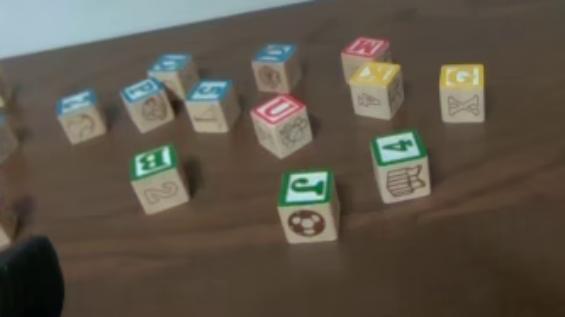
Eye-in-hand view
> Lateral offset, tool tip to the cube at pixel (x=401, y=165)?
Right: 4.0 cm
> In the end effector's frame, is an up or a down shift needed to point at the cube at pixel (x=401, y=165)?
Down
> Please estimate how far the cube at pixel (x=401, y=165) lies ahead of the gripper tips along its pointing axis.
20.1 cm
